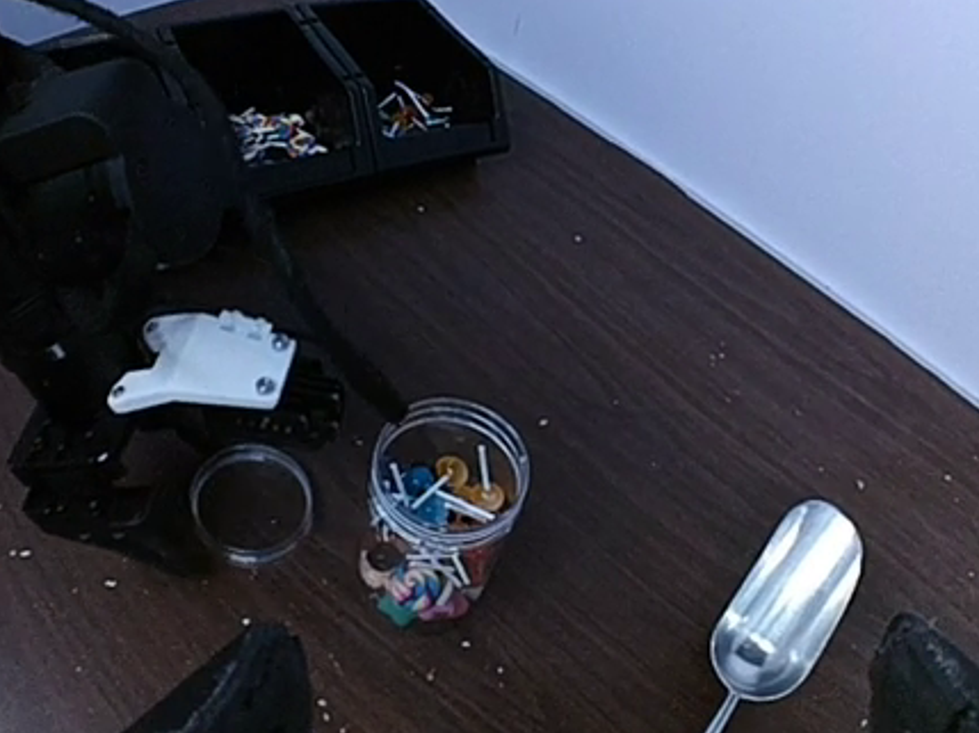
Operator: Do you disagree or agree: the gripper isn't to the left of the jar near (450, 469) in the wrist camera image. Format: JSON
Robot: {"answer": "agree"}
Operator: In the camera's view, would moving the gripper a little to the right bring it sideways nearer to the jar? Format: JSON
Robot: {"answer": "no"}
